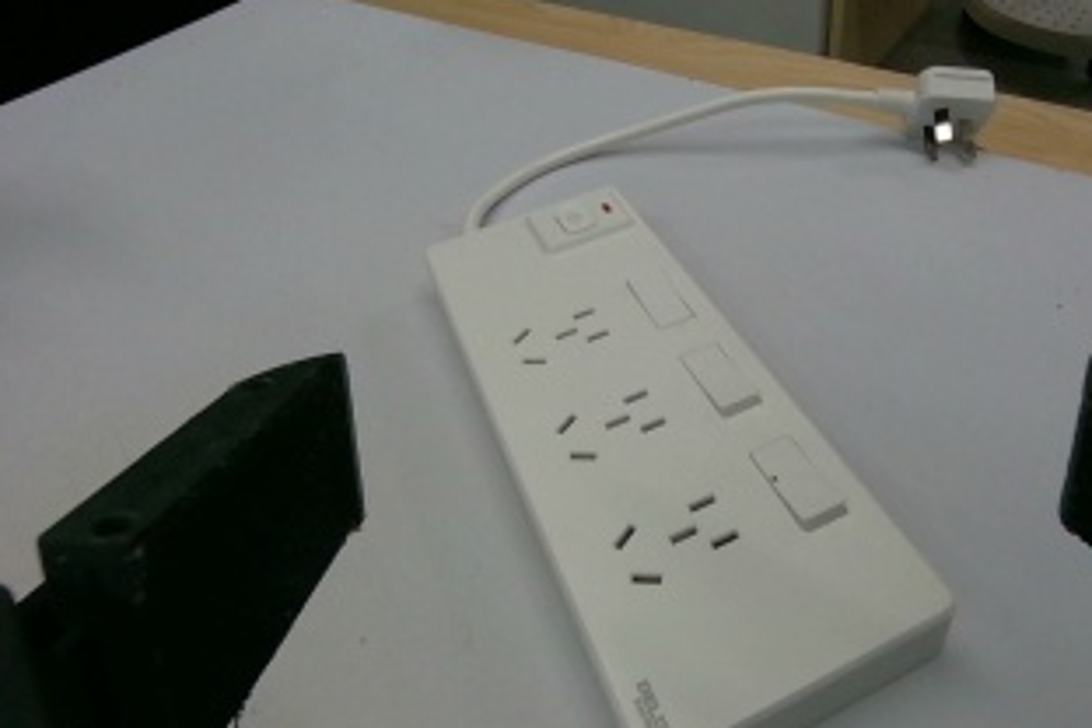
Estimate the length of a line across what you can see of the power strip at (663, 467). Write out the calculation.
Physical span: about 8.4 cm
Opposite edges: (536, 521), (801, 409)
Span in pixels = sqrt((801 - 536)^2 + (521 - 409)^2) = 288 px
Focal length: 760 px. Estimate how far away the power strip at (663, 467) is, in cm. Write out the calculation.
Distance from the camera = focal length * physical span / span in pixels = 760 * 8.4 / 288 = 22.2 cm
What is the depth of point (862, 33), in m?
1.571
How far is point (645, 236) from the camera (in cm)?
29.7
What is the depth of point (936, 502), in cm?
23.0
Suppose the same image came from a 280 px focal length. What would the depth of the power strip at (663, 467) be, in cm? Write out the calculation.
Distance from the camera = focal length * physical span / span in pixels = 280 * 8.4 / 288 = 8.2 cm
